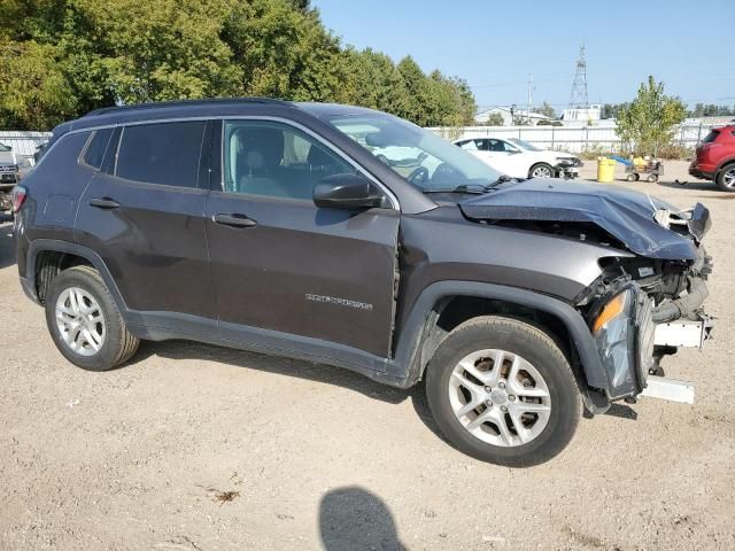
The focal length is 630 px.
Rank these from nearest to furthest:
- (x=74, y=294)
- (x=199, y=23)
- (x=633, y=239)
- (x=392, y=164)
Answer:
1. (x=633, y=239)
2. (x=392, y=164)
3. (x=74, y=294)
4. (x=199, y=23)

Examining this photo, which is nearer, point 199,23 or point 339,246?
point 339,246

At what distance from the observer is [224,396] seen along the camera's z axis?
4215 mm

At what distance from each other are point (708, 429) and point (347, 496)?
2.19 m

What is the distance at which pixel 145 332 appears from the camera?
4266 mm

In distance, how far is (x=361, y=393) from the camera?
420cm

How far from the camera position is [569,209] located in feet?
9.95

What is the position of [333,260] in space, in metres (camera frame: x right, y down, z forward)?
(-0.18, -0.08, 3.40)

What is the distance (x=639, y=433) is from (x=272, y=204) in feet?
8.24

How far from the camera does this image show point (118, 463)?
3.44 metres

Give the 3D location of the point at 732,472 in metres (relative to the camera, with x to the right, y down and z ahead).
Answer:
(1.88, 1.02, 3.23)

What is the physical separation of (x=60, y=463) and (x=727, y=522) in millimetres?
3390

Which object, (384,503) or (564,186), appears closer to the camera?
(384,503)

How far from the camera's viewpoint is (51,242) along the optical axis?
451cm

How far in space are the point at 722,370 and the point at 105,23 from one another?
2943 centimetres

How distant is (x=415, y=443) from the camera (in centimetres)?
357

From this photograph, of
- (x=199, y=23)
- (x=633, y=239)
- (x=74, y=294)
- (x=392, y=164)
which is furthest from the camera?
(x=199, y=23)

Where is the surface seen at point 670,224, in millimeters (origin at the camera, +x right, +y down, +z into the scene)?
(1750, -296, 3615)

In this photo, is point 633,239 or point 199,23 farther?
point 199,23

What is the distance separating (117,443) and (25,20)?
3351 cm

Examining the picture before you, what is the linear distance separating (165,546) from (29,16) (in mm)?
35425

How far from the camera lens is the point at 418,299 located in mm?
3236

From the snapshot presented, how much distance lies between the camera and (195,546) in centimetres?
276
